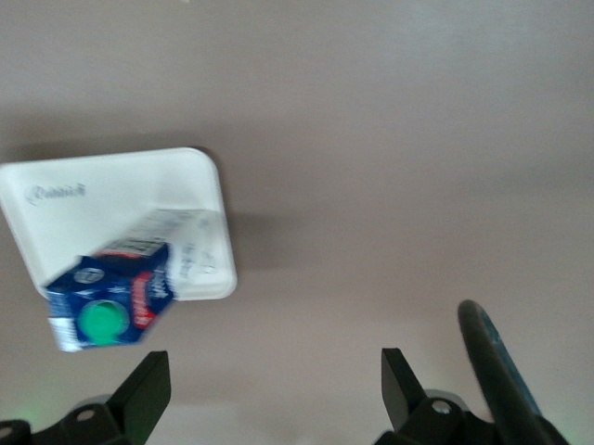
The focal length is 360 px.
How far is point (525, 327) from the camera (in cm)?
52.5
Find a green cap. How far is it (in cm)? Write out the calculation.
Pixel: (102, 322)
Edge pixels: (86, 306), (116, 336)
Apparent size = √((116 - 86)² + (336 - 306)²) = 42 px
Actual size ≈ 3.6 cm
Depth = focal length · actual size / apparent size = 360 · 3.6 / 42 = 30.9 cm
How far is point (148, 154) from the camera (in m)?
0.45
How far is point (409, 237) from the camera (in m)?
0.48
